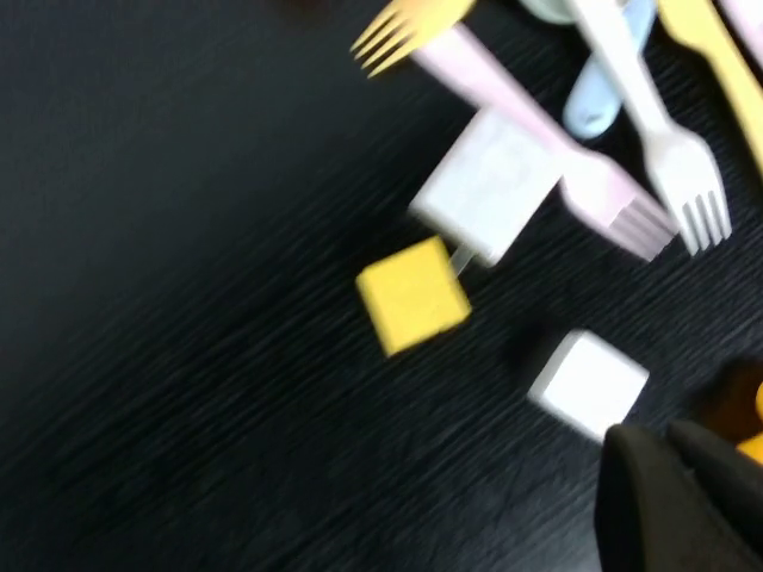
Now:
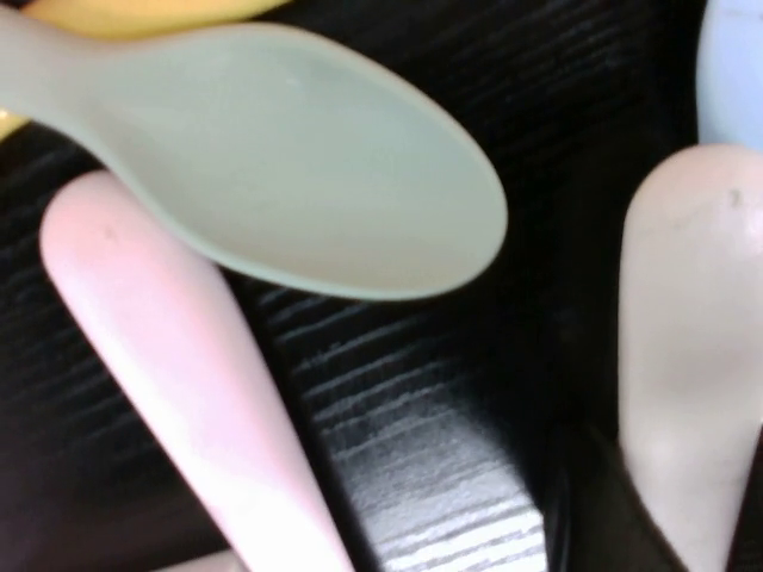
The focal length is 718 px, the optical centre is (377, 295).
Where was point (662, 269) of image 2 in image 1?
out of view
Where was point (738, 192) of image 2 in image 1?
out of view
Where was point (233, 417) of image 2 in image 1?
[456, 78]
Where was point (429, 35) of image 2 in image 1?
out of view
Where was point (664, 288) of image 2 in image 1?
out of view
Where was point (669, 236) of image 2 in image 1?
out of view
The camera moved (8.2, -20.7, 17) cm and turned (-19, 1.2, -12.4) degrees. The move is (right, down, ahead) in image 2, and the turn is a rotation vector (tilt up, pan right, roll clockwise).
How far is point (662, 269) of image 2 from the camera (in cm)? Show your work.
Same point in image 1: out of view, so can't triangulate
Depth ≈ 9.3 cm
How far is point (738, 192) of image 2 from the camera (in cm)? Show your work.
Same point in image 1: out of view, so can't triangulate
Depth ≈ 8.8 cm
